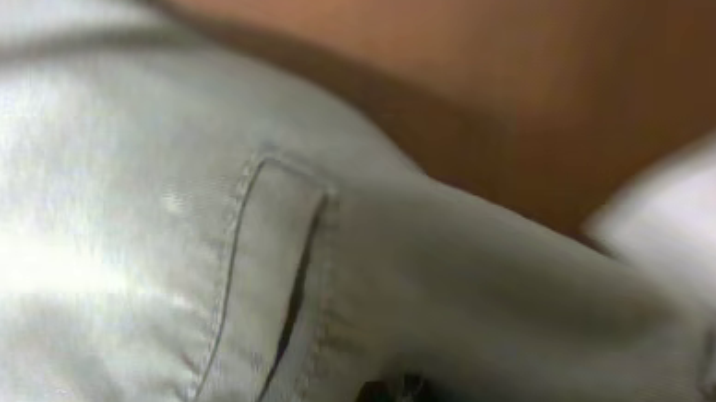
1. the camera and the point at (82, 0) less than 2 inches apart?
no
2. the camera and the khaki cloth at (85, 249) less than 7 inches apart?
yes
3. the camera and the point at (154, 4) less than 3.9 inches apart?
no
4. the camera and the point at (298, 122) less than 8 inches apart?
yes
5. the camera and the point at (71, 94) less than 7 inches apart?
yes
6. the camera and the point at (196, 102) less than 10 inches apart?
yes
